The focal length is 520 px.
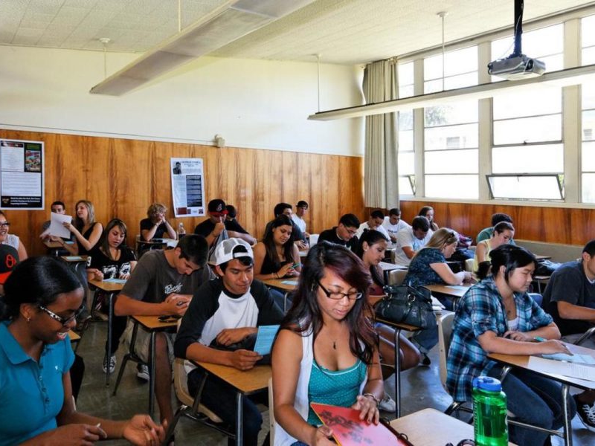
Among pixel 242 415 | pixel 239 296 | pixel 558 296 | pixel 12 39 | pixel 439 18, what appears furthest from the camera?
pixel 439 18

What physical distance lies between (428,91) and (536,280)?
18.2ft

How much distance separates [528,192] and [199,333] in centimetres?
785

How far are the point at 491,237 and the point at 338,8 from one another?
350 centimetres

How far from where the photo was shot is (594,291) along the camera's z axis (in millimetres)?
4119

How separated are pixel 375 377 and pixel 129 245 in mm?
6832

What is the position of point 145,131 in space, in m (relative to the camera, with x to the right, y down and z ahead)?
(-2.42, -1.45, 8.27)

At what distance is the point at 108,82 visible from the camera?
20.6 feet

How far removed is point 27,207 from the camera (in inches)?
284

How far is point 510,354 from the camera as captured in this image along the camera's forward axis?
105 inches

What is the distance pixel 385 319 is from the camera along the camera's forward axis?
3580mm

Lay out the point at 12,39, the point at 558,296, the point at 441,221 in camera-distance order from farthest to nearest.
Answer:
the point at 441,221
the point at 12,39
the point at 558,296

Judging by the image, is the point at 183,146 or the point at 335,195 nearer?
the point at 183,146

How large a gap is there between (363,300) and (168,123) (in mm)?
7157

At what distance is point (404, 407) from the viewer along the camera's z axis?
3.75 metres

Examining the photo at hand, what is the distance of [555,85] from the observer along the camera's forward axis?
6217 millimetres

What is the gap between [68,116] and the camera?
7.50 meters

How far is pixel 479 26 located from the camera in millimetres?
8353

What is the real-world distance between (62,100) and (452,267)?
5.85m

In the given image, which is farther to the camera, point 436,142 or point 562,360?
point 436,142

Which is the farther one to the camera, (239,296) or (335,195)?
(335,195)

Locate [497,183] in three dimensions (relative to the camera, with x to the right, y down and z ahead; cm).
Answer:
(363, -71, 944)

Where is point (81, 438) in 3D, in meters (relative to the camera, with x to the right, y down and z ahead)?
(-0.66, 0.66, 1.59)
